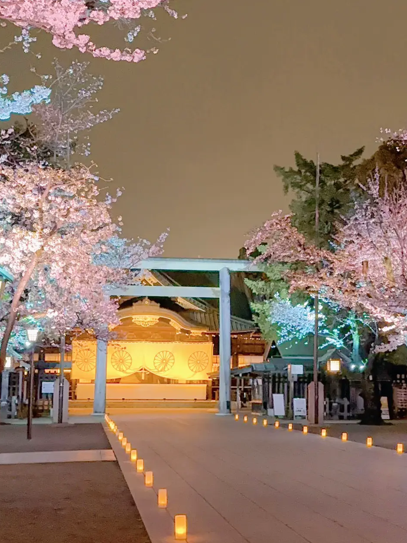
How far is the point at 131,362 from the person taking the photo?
42.7 meters

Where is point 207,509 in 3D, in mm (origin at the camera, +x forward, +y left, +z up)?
(9889, -60, -3164)

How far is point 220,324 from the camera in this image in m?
35.9

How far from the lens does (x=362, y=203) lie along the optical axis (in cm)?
2973

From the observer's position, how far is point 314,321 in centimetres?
3010

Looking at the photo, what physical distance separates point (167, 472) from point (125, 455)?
280 centimetres

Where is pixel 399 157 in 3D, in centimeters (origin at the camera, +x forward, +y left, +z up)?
(2704, -722, 421)

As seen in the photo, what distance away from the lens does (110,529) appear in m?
8.46

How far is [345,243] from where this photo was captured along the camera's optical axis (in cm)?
2855

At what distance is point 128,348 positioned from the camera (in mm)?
42770

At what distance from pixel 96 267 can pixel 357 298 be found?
9.00m

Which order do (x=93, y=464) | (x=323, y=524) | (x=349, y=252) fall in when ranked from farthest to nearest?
1. (x=349, y=252)
2. (x=93, y=464)
3. (x=323, y=524)

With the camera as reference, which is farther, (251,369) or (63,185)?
(251,369)

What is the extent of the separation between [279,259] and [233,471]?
1951 cm

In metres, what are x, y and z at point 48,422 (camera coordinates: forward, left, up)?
(29.55, 6.16, -6.00)

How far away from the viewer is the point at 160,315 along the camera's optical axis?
41.4 meters

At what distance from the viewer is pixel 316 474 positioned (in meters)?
13.4

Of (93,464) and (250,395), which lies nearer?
(93,464)

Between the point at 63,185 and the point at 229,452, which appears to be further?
the point at 63,185

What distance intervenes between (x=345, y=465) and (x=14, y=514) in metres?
7.42

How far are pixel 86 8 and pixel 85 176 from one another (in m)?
14.2

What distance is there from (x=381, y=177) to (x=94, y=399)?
17222mm

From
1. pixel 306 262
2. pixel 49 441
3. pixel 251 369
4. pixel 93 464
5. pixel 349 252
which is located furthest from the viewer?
pixel 251 369
